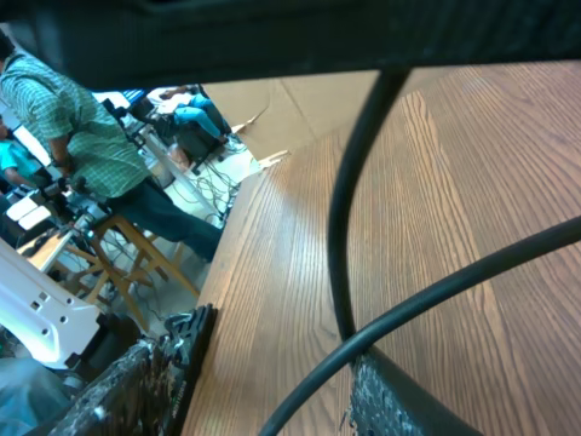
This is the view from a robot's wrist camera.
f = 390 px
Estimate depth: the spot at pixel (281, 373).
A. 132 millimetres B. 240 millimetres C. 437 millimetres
C.
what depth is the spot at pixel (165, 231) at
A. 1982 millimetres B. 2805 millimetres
A.
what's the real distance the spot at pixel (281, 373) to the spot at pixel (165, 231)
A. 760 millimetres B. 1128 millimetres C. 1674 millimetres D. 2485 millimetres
C.
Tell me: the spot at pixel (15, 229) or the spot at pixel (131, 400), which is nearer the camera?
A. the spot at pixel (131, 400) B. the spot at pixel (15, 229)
A.
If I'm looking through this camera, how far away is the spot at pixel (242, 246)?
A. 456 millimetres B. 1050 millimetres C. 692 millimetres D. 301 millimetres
C.
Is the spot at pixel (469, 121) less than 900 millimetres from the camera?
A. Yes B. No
A.
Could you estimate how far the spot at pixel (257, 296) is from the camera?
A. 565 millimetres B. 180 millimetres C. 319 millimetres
A.
